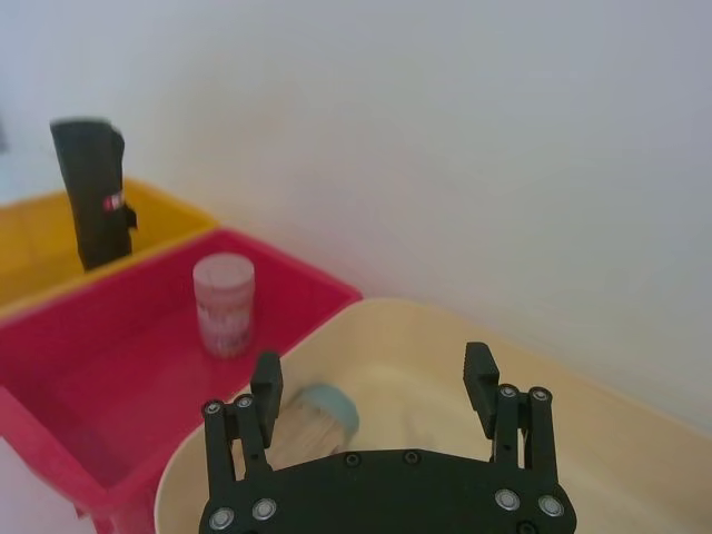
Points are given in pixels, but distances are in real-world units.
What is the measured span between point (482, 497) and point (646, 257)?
29.3 centimetres

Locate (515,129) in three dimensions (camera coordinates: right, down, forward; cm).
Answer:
(12.2, -10.6, 33.7)

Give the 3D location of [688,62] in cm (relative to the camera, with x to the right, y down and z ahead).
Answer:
(20.0, -12.3, 26.2)

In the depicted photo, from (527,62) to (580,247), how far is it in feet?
0.480

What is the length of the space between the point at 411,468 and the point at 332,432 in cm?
21.3

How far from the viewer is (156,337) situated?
38.9 cm

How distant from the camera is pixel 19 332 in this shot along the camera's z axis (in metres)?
0.304

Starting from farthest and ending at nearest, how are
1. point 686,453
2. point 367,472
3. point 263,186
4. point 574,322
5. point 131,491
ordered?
1. point 263,186
2. point 574,322
3. point 686,453
4. point 131,491
5. point 367,472

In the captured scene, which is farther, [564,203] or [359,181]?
[359,181]

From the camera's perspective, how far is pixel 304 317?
411mm

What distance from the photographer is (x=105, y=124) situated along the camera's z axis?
0.388m

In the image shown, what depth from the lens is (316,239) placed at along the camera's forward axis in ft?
1.620

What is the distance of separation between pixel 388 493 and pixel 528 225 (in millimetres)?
306

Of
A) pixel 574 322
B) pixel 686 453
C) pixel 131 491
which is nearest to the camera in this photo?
pixel 131 491

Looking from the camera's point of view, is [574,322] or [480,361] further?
[574,322]

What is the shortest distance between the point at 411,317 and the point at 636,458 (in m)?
0.193

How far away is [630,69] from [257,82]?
1.095 ft

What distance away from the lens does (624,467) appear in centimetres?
31.9

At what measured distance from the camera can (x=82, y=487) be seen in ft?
0.699

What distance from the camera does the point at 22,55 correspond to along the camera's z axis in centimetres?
64.8

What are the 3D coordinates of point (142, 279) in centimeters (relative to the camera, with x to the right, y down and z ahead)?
(-18.6, 1.1, 37.6)

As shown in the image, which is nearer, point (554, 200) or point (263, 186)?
point (554, 200)

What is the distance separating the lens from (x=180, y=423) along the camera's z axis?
324 mm
